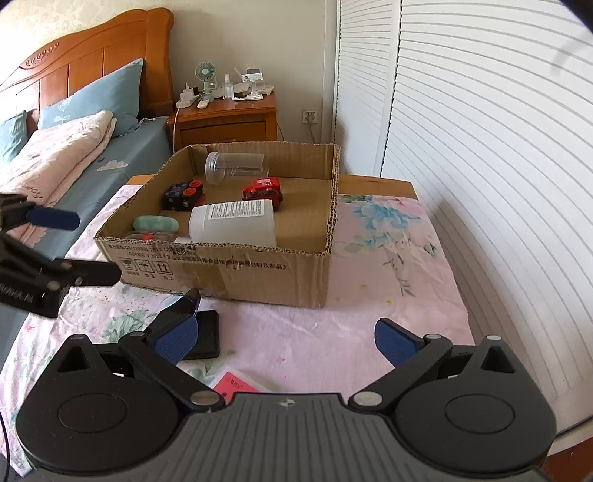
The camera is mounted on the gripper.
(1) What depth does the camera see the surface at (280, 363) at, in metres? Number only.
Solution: 0.236
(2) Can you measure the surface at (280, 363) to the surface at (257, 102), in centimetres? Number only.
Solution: 114.4
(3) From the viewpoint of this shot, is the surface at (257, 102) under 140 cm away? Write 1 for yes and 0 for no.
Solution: 1
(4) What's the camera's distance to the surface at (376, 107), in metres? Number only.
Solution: 0.801
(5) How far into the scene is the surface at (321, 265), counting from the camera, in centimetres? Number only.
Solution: 22.4
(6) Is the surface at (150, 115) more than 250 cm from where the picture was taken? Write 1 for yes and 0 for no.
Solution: 0
